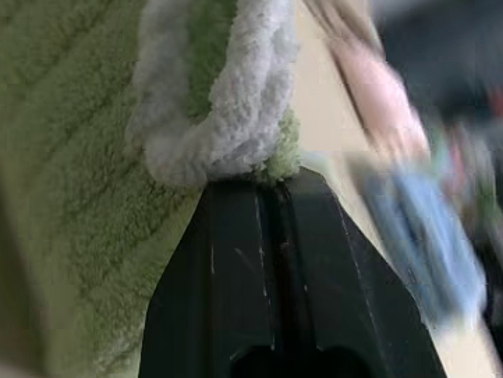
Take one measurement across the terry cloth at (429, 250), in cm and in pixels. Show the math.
Real size ≈ 13.8 cm
Opposite edges: (393, 171), (460, 318)
Size in the image = √((460 - 393)² + (318 - 171)²) = 162 px
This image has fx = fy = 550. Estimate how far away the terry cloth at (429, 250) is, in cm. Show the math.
Depth = focal length · real size / size in the image = 550 · 13.8 / 162 = 46.9 cm
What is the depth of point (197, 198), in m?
0.089
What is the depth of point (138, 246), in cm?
9.9
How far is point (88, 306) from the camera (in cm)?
11.1
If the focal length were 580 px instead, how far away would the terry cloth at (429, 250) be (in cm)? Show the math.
Depth = focal length · real size / size in the image = 580 · 13.8 / 162 = 49.4 cm
